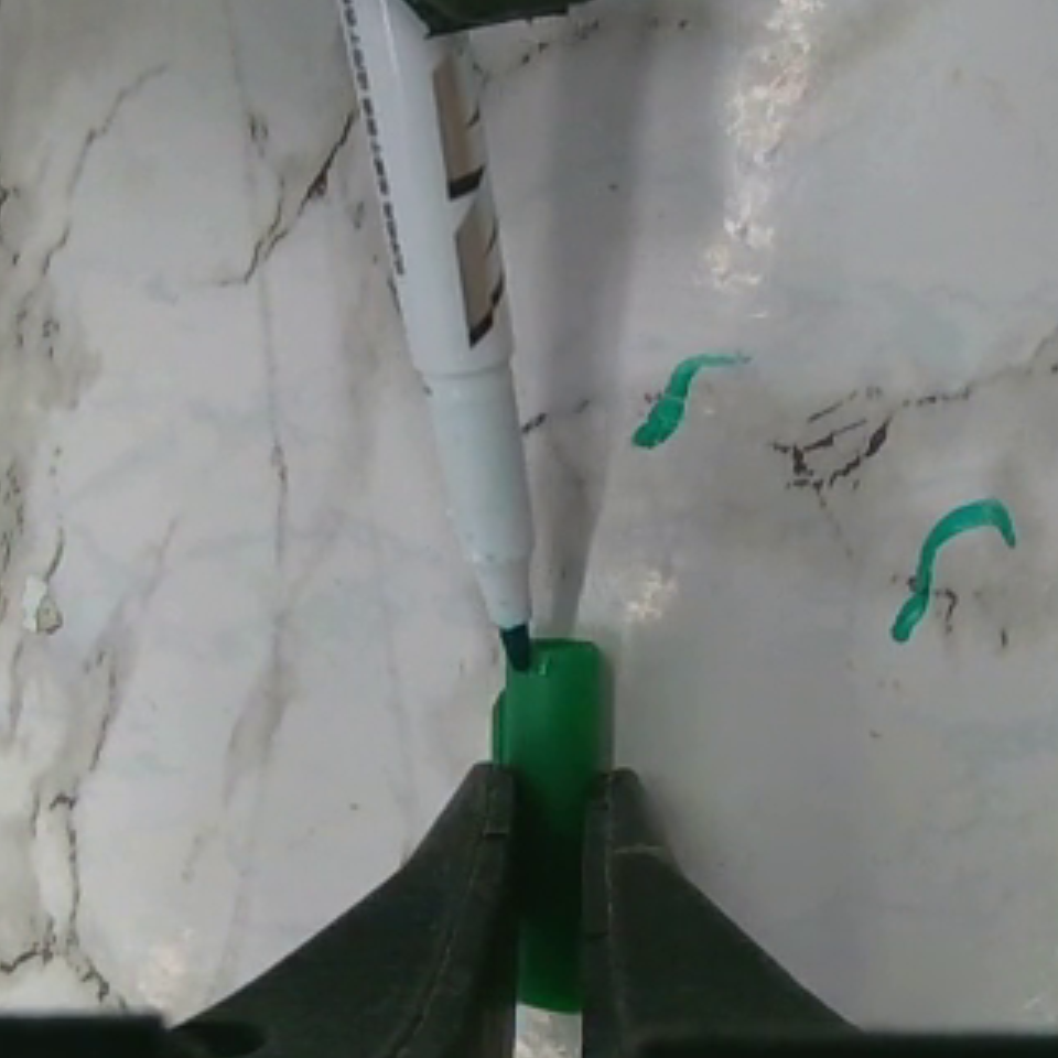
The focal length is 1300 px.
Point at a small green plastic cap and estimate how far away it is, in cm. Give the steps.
Position in the image: (557, 719)
Edge pixels: (552, 639), (552, 1013)
Apparent size = 1013 - 639 = 374 px
Physical size ≈ 4.3 cm
Depth = focal length * physical size / apparent size = 1300 * 4.3 / 374 = 14.9 cm
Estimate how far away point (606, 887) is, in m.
0.11
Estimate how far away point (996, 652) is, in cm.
14.5
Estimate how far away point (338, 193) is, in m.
0.15
